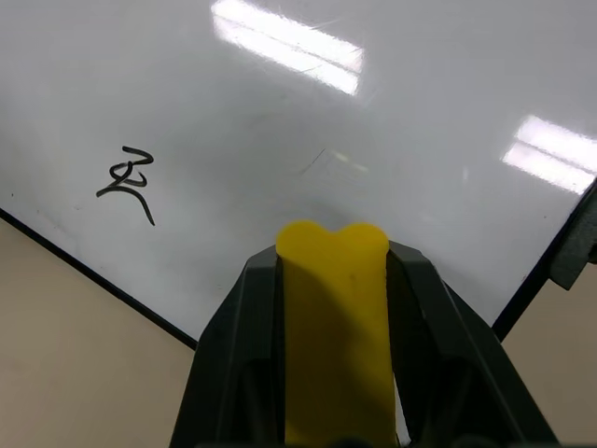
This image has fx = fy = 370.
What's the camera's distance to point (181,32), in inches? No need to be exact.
5
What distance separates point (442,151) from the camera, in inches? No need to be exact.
4
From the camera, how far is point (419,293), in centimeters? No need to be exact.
7
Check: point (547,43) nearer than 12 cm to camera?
yep
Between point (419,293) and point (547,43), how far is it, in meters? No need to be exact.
0.07
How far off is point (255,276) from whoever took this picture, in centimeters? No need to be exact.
8
